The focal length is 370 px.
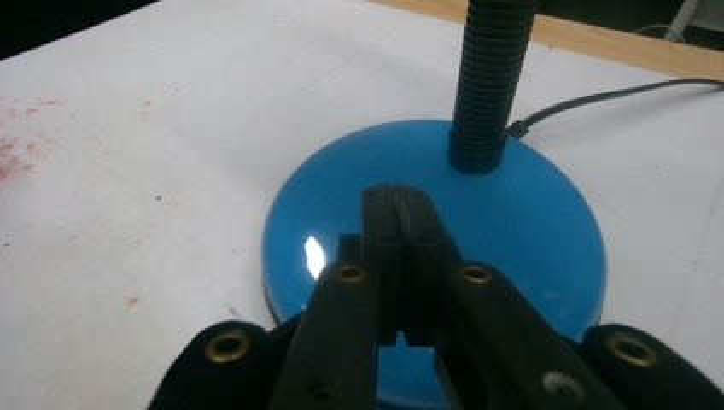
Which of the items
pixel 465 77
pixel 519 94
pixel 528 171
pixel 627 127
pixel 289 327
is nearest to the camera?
pixel 289 327

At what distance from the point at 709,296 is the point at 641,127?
0.11m

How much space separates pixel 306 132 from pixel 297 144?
0.01 m

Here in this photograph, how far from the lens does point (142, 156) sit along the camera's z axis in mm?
232

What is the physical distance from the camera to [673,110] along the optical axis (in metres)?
0.22

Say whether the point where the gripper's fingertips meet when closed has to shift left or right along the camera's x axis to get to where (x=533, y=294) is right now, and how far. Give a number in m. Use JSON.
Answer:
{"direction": "right", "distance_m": 0.049}

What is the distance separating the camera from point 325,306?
2.48 inches

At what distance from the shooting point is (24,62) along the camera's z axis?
332mm

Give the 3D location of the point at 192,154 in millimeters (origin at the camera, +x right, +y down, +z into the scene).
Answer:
(-105, -31, 229)

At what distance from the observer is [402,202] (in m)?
0.10

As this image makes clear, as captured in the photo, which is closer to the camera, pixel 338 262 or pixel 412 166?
pixel 338 262

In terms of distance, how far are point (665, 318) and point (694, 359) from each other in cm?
1.5

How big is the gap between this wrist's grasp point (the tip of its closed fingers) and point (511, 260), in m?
0.05

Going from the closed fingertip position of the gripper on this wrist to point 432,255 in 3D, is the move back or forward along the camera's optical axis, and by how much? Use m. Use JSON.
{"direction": "back", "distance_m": 0.035}

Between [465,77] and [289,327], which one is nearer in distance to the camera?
[289,327]

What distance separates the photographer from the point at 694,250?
159mm

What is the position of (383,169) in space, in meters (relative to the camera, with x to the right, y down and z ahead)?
(0.010, -0.016, 0.169)

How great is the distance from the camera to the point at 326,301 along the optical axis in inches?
2.53

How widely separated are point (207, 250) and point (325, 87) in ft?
0.49

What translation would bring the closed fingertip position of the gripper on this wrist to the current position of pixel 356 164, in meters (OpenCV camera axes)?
(-0.011, -0.025, 0.060)

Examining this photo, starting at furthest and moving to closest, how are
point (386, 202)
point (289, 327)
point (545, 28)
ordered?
point (545, 28), point (386, 202), point (289, 327)

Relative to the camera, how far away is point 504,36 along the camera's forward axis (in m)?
0.12

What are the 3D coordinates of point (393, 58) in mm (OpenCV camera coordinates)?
(26, -115, 294)

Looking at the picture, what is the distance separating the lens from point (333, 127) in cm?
23.8

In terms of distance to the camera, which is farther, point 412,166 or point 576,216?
point 412,166

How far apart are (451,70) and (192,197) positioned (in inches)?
7.86

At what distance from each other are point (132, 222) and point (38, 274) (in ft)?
0.15
